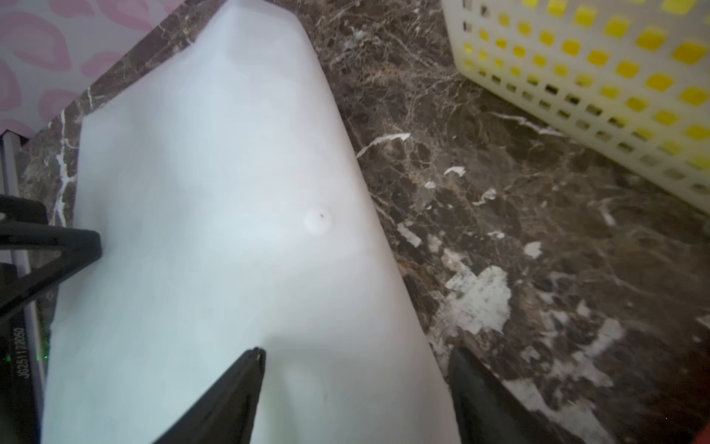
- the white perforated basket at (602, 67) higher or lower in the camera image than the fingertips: higher
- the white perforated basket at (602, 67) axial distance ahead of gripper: 5.7 centimeters
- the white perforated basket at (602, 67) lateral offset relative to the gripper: 10.4 centimeters right
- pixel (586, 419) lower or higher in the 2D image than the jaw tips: lower
